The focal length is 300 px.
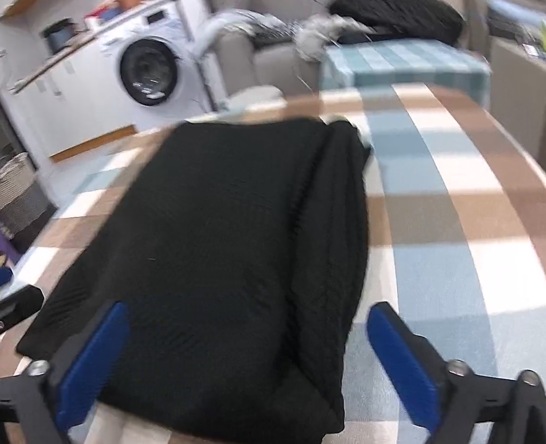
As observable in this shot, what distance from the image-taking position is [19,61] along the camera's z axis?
1965 mm

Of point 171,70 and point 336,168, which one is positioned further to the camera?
point 171,70

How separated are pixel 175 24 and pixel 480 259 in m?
2.225

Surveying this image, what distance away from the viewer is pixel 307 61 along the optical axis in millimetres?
1553

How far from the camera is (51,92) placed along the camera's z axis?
206.1 cm

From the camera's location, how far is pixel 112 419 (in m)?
0.148

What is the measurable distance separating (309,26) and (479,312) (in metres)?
1.694

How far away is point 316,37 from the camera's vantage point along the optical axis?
1.405 meters

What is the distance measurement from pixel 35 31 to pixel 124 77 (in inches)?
68.12

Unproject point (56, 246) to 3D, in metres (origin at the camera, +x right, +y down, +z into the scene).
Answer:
(-0.292, 0.034, 0.328)

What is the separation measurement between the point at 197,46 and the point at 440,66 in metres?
1.419

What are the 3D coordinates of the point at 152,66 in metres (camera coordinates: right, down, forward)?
(-0.884, -1.184, 1.904)

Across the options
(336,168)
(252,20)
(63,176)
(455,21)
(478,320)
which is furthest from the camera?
(63,176)

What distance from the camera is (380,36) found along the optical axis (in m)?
1.312

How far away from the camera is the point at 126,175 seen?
424 mm

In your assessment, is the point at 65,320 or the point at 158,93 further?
the point at 158,93

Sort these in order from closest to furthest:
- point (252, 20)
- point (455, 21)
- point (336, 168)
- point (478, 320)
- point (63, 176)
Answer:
point (478, 320) < point (336, 168) < point (455, 21) < point (252, 20) < point (63, 176)

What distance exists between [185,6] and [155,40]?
0.323 m

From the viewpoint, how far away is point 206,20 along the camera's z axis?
5.481ft

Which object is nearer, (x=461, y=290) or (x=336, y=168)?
(x=461, y=290)

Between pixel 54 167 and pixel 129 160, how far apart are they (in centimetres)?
282.5

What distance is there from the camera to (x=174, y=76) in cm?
189.9

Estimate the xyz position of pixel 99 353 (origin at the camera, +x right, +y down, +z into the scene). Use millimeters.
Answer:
(-57, 44, 80)
